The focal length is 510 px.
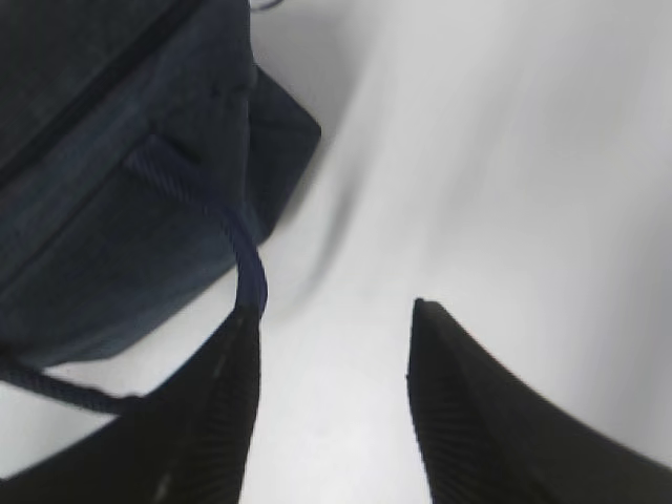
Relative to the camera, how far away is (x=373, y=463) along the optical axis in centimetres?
32.6

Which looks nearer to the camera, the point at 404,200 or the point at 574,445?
the point at 574,445

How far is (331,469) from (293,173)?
0.195m

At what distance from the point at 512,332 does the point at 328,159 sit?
16.3 cm

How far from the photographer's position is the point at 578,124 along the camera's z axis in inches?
12.39

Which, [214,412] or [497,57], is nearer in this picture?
[214,412]

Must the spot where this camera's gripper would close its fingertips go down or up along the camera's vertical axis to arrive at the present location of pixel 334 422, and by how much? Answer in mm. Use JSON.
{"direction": "down", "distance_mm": 97}

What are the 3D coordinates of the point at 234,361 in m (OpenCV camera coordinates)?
(-0.019, 0.024, 0.095)

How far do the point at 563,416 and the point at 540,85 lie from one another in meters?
0.289

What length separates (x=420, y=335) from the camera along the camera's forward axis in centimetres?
10.8

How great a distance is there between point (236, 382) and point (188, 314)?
28.7cm

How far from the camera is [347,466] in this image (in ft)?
1.083

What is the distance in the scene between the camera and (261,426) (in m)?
0.347

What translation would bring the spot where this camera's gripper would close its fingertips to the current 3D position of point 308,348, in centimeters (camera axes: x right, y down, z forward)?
(-1.9, 5.1, 22.3)

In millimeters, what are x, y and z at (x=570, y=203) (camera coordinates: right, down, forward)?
(140, -18, 311)

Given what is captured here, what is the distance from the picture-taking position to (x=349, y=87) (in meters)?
0.355

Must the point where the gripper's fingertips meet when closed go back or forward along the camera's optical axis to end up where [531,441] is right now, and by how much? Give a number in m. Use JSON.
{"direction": "back", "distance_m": 0.053}

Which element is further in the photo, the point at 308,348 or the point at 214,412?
the point at 308,348

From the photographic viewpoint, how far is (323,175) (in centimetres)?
35.3

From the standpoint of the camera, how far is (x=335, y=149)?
0.353 m

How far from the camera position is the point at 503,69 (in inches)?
12.96

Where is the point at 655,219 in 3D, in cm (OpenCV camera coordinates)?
(18.3, -0.7, 29.9)

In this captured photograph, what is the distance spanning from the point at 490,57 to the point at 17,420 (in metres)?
0.433

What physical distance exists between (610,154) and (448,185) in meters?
0.095

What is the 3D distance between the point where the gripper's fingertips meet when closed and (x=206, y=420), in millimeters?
48
